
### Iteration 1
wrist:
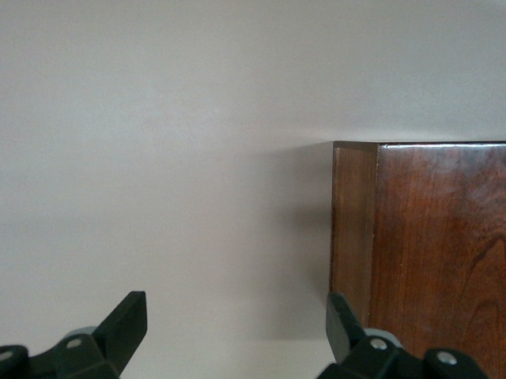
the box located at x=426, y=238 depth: 37.5 centimetres

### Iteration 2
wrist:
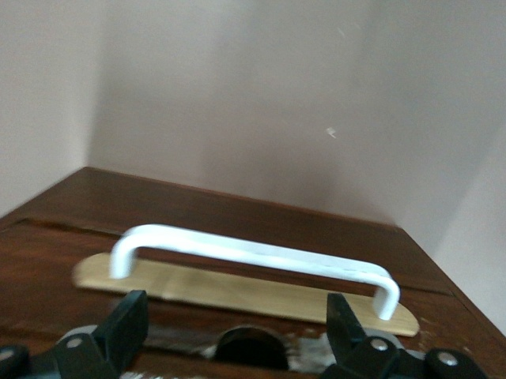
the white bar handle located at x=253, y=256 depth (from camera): 15.7 centimetres
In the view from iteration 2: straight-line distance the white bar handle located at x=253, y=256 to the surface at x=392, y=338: 8.5 centimetres
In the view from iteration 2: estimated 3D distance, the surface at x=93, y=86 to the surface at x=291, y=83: 18.6 centimetres
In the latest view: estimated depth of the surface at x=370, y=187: 33.3 centimetres
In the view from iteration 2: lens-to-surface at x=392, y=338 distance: 16.0 centimetres
